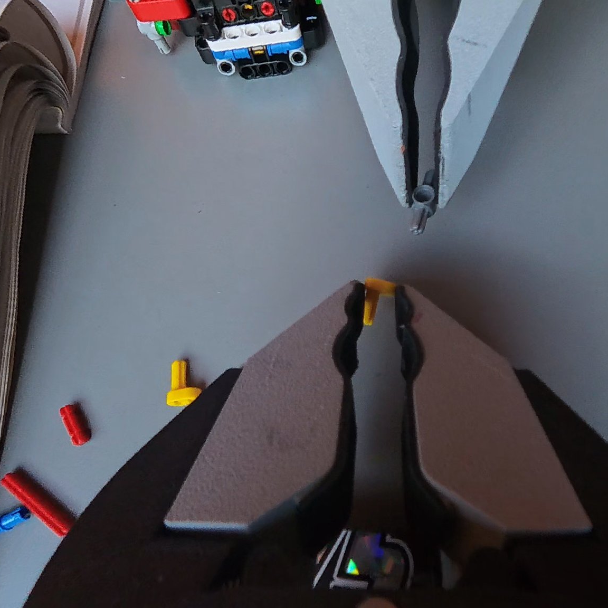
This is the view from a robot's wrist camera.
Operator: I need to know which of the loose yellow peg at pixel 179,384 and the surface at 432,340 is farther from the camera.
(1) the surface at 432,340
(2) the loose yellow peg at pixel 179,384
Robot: 2
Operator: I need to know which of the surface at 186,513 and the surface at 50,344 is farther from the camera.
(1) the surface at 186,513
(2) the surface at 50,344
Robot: 2
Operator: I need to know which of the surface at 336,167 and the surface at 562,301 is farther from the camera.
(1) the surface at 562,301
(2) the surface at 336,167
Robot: 2
